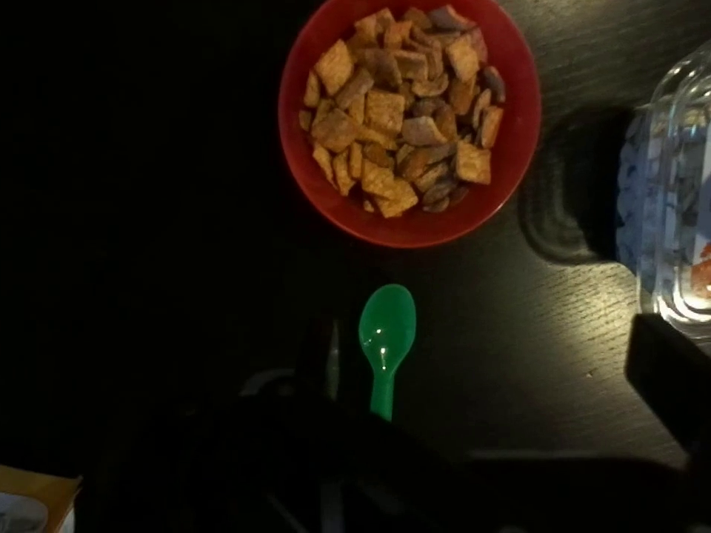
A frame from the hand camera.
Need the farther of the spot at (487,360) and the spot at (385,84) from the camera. The spot at (487,360)
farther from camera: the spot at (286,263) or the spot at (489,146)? The spot at (286,263)
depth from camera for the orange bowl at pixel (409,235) 27 centimetres
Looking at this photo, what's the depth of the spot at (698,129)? 23 centimetres
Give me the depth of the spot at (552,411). 34 centimetres
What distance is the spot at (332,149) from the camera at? 26 centimetres
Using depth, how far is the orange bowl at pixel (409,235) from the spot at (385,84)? 7 centimetres
